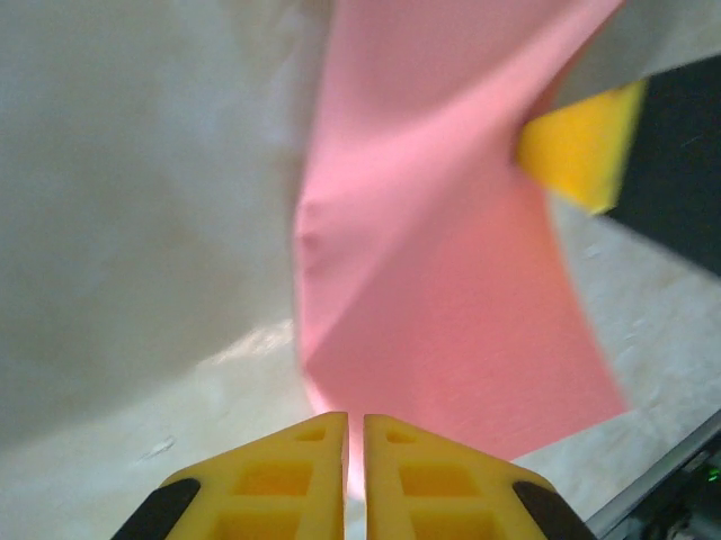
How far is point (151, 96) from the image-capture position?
0.273 ft

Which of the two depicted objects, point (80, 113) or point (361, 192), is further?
point (361, 192)

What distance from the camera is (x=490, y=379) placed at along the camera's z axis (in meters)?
0.176

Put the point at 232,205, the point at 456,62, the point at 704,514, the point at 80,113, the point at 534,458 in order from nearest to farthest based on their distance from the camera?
the point at 80,113 → the point at 232,205 → the point at 456,62 → the point at 534,458 → the point at 704,514

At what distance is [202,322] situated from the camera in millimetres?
102

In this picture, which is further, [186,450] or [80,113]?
[186,450]

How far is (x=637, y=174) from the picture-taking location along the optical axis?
4.40 inches

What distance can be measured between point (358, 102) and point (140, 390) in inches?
3.32

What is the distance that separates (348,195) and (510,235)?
0.071 metres

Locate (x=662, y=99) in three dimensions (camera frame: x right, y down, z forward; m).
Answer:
(0.075, -0.042, 0.106)

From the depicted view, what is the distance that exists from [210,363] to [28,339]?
3.7cm

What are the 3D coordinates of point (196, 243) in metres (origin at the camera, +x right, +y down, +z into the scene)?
(-0.034, -0.007, 0.096)

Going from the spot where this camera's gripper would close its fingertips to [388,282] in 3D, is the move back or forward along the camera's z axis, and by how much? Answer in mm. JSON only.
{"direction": "forward", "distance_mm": 37}

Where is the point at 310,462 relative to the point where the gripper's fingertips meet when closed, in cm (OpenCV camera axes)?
(-0.8, -0.4, -2.4)

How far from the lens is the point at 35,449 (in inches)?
3.55

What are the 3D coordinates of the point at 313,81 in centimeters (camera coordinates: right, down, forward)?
(-0.9, -4.4, 10.0)

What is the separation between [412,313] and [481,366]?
48mm

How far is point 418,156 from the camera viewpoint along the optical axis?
0.403 feet

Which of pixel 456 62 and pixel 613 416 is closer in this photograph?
pixel 456 62

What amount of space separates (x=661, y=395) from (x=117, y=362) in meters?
0.337

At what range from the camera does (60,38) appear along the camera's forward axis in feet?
0.241

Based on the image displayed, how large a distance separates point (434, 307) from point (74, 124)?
10.8 cm

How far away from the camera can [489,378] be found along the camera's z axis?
0.573 feet

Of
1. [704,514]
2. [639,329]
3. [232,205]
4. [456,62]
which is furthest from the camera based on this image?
[704,514]

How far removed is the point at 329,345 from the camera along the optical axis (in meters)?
0.125

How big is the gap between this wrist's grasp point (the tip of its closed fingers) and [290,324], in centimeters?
3.5

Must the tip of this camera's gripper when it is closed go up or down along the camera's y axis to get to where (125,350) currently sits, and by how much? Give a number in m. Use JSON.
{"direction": "up", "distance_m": 0.018}
